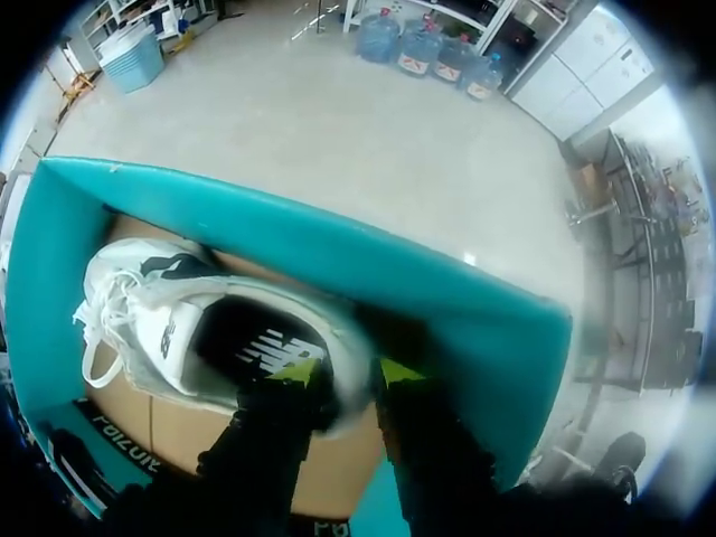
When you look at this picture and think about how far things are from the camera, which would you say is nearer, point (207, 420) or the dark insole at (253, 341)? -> dark insole at (253, 341)
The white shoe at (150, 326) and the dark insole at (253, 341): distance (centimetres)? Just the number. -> 6.5
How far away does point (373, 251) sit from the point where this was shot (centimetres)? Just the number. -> 6.3
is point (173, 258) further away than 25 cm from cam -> No.
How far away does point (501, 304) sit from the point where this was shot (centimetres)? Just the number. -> 6.7
